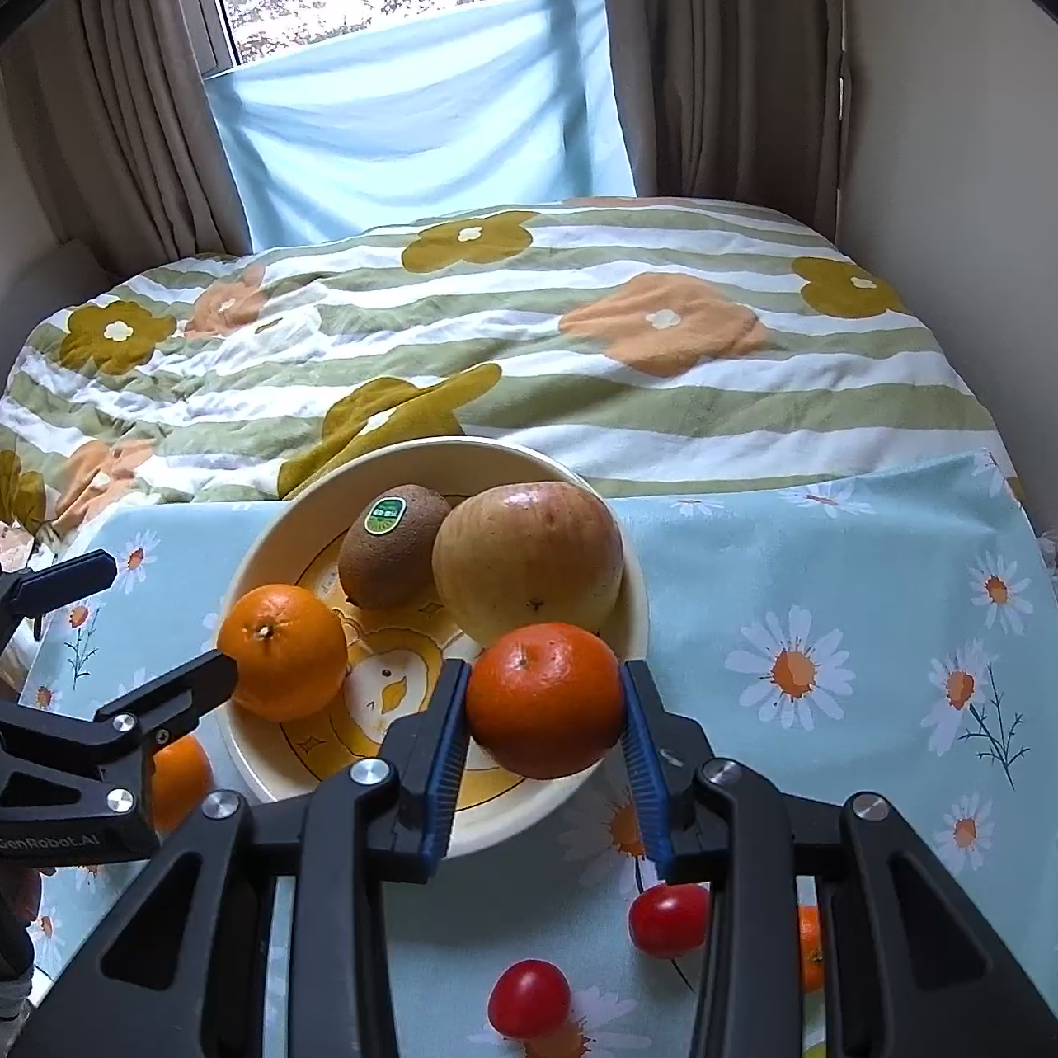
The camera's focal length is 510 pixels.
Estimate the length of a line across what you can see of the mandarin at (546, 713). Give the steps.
Real span ≈ 3.5 cm
Edge pixels: (533, 624), (556, 779)
Span in pixels = √((556 - 533)² + (779 - 624)²) = 157 px
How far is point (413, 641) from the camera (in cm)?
22.5
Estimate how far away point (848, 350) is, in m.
0.56
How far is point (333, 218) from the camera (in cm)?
114.7
